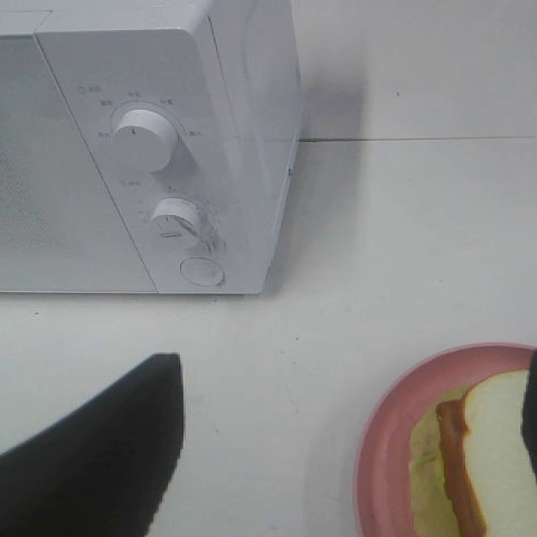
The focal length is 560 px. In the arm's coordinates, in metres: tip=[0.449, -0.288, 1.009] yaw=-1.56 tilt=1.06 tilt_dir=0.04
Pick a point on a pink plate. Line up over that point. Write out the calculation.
Pink plate: at (382, 492)
Where the gripper would land: below the picture
Offset right in the picture ≈ 0.010 m
Offset up in the picture ≈ 0.059 m
Picture right, in the arm's axes = (cos(yaw), sin(yaw)) = (cos(-1.56), sin(-1.56)) = (0.011, -1.000)
Picture up, in the arm's axes = (-sin(yaw), cos(yaw)) = (1.000, 0.011)
Move = offset right × picture right + offset up × picture up = 0.010 × (0.011, -1.000) + 0.059 × (1.000, 0.011) = (0.059, -0.009) m
Goal = tip + move = (0.449, -0.288) + (0.059, -0.009) = (0.508, -0.297) m
Length of the move = √(0.059² + (-0.009)²) = 0.060 m
Already lined up (within 0.02 m)? 0.060 ≥ 0.02, so no
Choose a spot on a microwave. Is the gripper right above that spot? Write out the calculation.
Microwave: at (148, 114)
Where the gripper would land: below the picture
Offset right in the picture ≈ -0.128 m
Offset up in the picture ≈ 0.235 m
Picture right, in the arm's axes = (cos(yaw), sin(yaw)) = (cos(-1.56), sin(-1.56)) = (0.011, -1.000)
Picture up, in the arm's axes = (-sin(yaw), cos(yaw)) = (1.000, 0.011)
Move = offset right × picture right + offset up × picture up = -0.128 × (0.011, -1.000) + 0.235 × (1.000, 0.011) = (0.234, 0.131) m
Goal = tip + move = (0.449, -0.288) + (0.234, 0.131) = (0.683, -0.157) m
Length of the move = √(0.234² + 0.131²) = 0.268 m
Lined up (within 0.02 m)? 0.268 ≥ 0.02, so no
